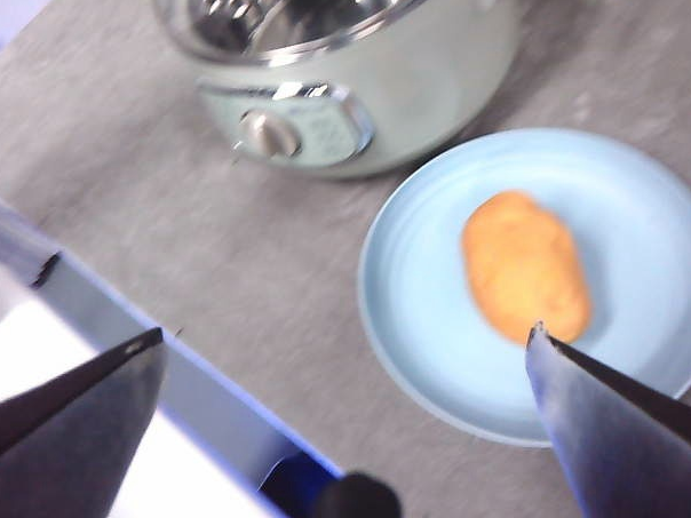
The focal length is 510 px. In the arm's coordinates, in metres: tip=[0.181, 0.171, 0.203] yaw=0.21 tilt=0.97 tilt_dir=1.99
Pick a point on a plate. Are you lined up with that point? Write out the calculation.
Plate: at (431, 301)
Going straight down, the gripper lands at: (444, 469)
Gap right in the picture ≈ 0.004 m
Gap up in the picture ≈ 0.098 m
Picture right, in the arm's axes = (cos(yaw), sin(yaw)) = (cos(0.21), sin(0.21)) = (0.978, 0.208)
Picture up, in the arm's axes = (-sin(yaw), cos(yaw)) = (-0.208, 0.978)
Move = gap right × picture right + gap up × picture up = 0.004 × (0.978, 0.208) + 0.098 × (-0.208, 0.978) = (-0.016, 0.097) m
Goal = tip + move = (0.181, 0.171) + (-0.016, 0.097) = (0.165, 0.268) m
Length of the move = √((-0.016)² + 0.097²) = 0.098 m
Lined up (within 0.02 m)? 0.098 ≥ 0.02, so no
